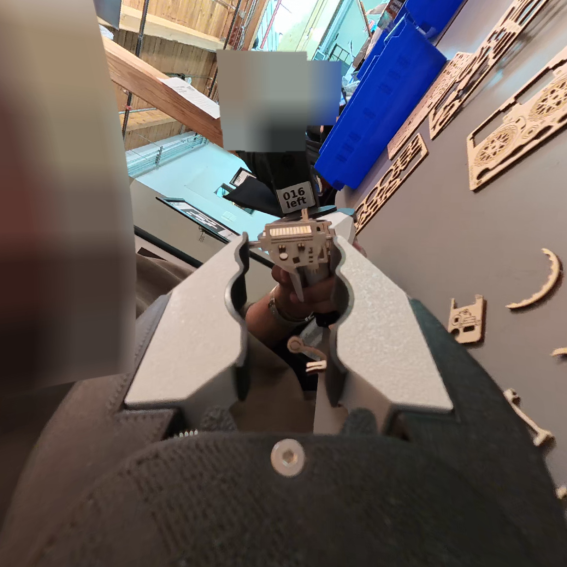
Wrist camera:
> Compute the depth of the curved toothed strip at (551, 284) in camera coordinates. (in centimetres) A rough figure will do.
13 centimetres
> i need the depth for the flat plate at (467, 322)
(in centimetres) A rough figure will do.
16 centimetres
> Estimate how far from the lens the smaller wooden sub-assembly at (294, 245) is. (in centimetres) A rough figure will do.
14 centimetres
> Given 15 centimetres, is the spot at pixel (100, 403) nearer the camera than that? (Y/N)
Y
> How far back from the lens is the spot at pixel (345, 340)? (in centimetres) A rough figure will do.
8 centimetres
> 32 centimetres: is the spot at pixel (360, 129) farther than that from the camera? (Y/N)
Y
